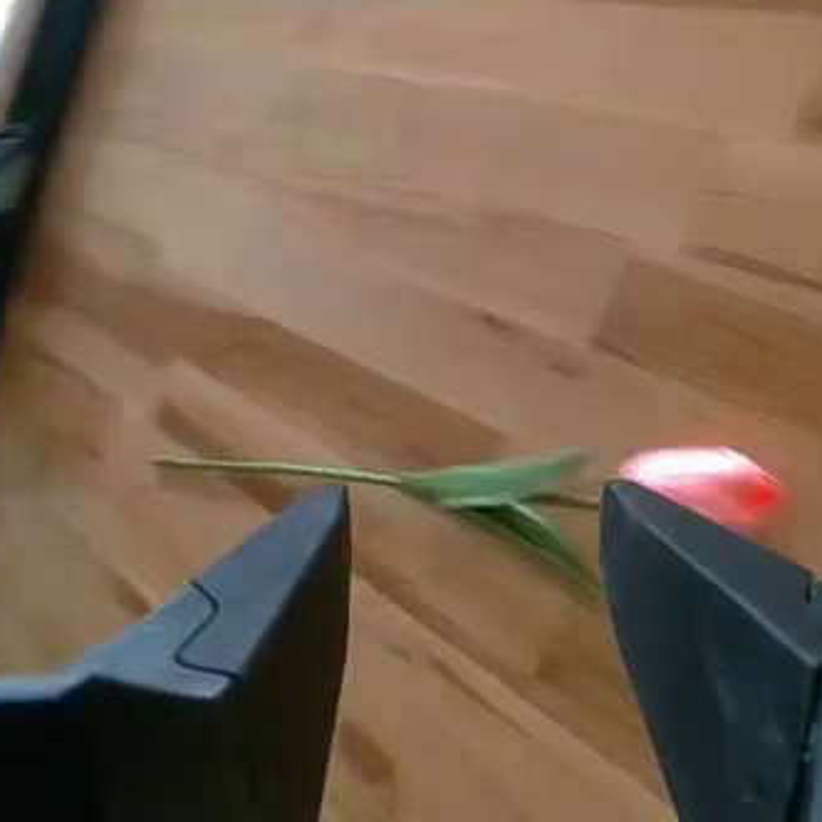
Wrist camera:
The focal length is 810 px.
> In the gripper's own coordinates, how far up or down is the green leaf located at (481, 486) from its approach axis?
96 millimeters down
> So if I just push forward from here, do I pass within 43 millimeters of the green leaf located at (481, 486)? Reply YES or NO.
NO
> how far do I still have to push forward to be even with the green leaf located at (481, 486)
about 186 millimeters
